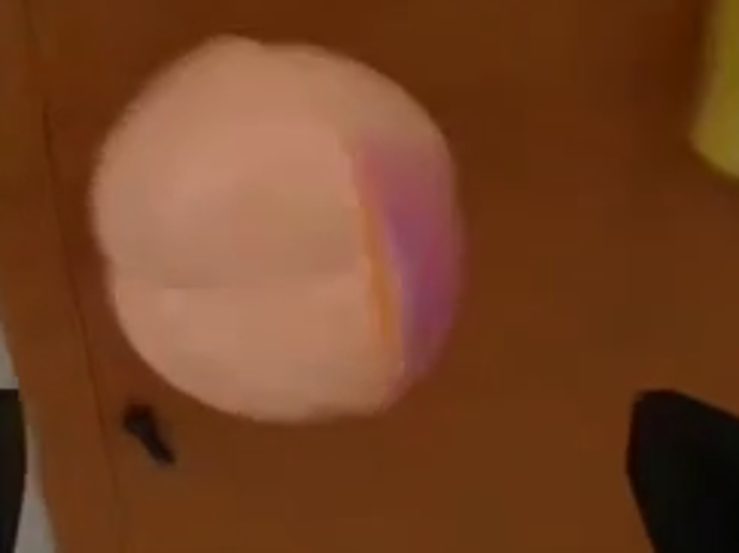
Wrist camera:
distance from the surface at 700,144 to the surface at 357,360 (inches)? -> Somewhere around 2.5in.
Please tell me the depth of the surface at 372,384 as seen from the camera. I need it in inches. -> Roughly 5.2in from the viewpoint.
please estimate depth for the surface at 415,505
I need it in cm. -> It's roughly 18.3cm from the lens.
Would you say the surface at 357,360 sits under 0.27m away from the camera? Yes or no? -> yes
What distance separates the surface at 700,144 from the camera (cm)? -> It's about 15.2cm away.
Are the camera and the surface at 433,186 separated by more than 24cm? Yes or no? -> no
